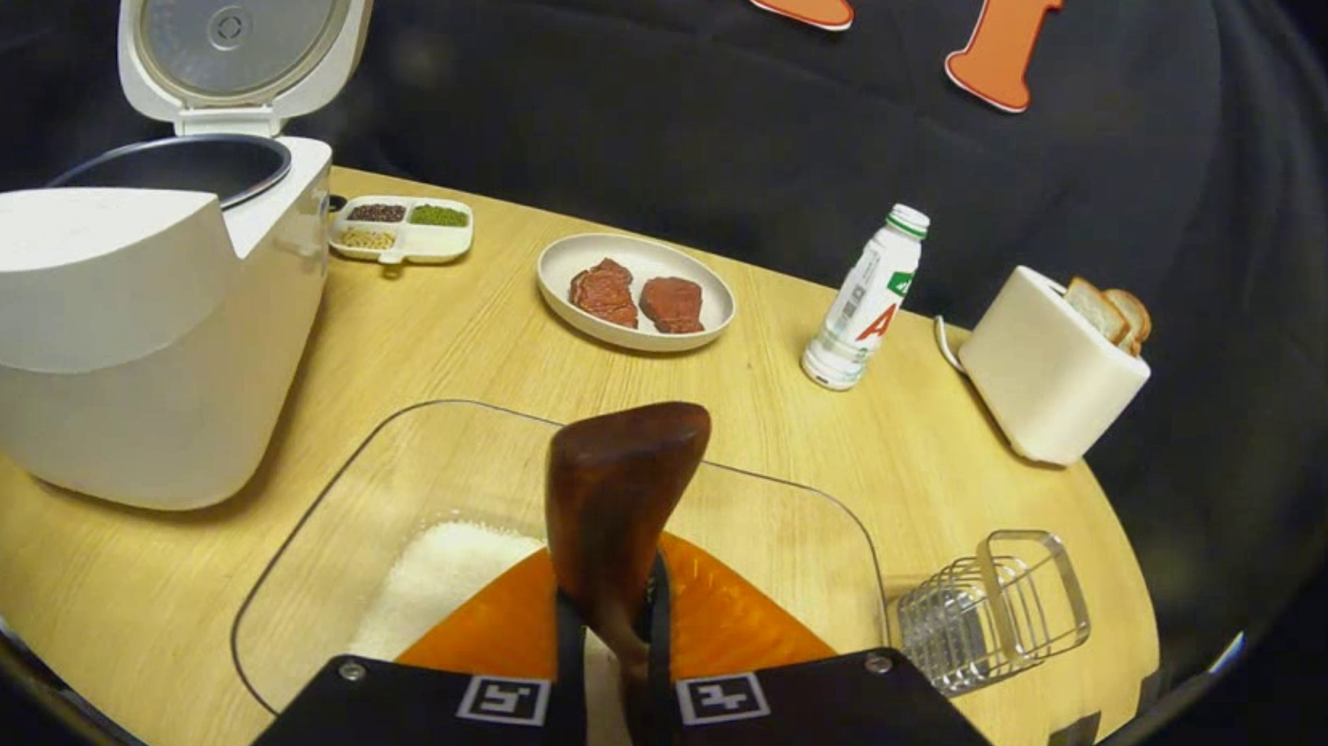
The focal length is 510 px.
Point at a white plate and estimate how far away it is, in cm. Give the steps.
Location: (573, 253)
Endpoints: (537, 269), (732, 318)
Size in the image = sqrt((732 - 537)^2 + (318 - 269)^2) = 201 px
Real size ≈ 20.5 cm
Depth = focal length * real size / size in the image = 510 * 20.5 / 201 = 52.0 cm
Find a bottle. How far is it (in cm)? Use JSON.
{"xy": [880, 277], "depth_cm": 40.0}
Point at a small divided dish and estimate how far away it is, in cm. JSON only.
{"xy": [407, 233], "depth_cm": 54.6}
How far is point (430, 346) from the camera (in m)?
0.400
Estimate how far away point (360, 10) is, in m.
0.270
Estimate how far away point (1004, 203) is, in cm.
59.8
